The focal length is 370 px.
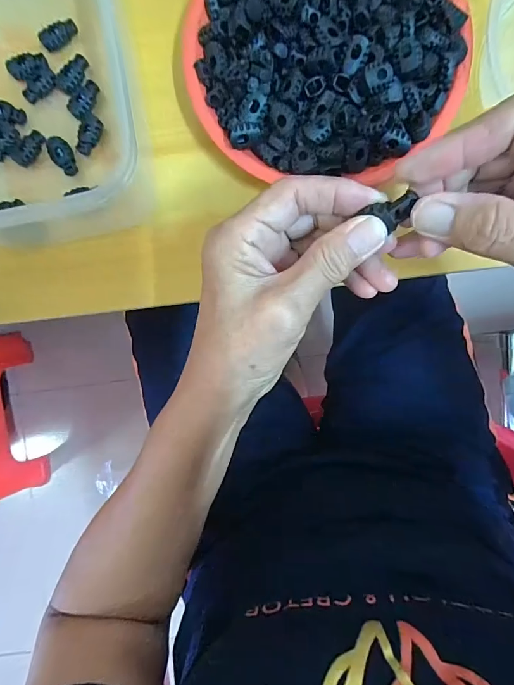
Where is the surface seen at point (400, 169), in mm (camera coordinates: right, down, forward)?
(63, -76, 160)

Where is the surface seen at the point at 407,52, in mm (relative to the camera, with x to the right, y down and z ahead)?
(99, -190, 240)

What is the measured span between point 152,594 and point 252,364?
18.5cm

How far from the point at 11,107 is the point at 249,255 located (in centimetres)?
25.2

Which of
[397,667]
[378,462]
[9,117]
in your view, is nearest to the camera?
[397,667]

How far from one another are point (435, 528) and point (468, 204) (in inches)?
12.17

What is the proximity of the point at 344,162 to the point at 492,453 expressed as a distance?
34.5 cm

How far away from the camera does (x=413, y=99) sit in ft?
0.802

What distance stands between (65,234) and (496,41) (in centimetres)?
35.9

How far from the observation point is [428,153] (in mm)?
154

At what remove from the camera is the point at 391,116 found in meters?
0.243

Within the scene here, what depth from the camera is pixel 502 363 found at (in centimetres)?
61.6

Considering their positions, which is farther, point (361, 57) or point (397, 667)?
point (361, 57)

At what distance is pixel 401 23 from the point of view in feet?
0.799

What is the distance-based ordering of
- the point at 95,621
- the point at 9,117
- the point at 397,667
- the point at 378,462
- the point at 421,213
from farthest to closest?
the point at 378,462 > the point at 9,117 > the point at 95,621 > the point at 397,667 > the point at 421,213

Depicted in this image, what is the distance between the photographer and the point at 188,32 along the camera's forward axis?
10.25 inches

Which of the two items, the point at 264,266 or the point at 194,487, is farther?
the point at 194,487

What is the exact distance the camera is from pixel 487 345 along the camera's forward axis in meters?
0.629

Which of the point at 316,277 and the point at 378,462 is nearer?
the point at 316,277

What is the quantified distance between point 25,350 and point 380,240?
0.876m

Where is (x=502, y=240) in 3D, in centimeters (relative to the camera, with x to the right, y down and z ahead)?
(9.8, -4.0, 14.6)

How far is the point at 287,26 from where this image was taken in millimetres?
245

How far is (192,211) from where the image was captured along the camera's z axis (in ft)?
0.941
